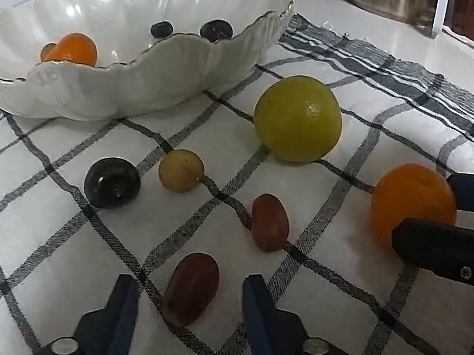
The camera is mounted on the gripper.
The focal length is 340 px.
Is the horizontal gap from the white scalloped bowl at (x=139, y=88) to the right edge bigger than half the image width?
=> Yes.
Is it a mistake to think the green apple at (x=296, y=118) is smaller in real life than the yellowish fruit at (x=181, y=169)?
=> Yes.
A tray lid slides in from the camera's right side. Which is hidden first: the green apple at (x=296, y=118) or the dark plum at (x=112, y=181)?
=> The green apple.
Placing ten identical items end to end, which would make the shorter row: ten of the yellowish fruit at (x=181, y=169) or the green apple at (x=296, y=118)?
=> The yellowish fruit.
